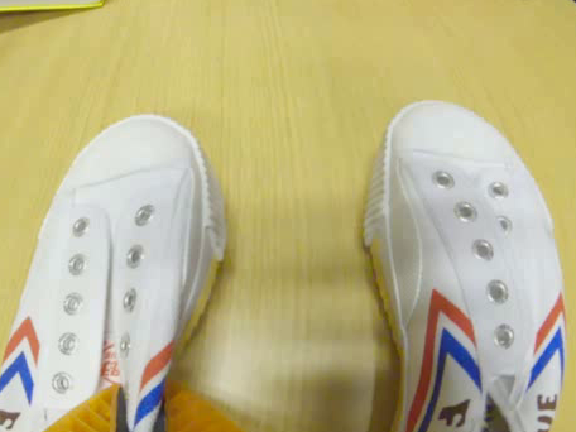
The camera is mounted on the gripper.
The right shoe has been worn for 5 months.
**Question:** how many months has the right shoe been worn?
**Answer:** The right shoe has been worn for 5 months.

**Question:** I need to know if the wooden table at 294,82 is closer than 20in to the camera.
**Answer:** Yes

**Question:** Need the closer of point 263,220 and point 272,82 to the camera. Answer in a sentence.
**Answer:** Point 263,220 is closest.

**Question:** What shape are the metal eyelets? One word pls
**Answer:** Round

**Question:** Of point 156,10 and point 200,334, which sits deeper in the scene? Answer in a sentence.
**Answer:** The farther one is point 156,10.

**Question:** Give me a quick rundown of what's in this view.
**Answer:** Two white canvas sneakers without laces sit apart on a light wood-grain surface, toes pointing away from the camera. Both have red and blue chevron stripes on the sides. Orange gripper tips show at the bottom edge, and a bit of something yellow is in the top left corner.

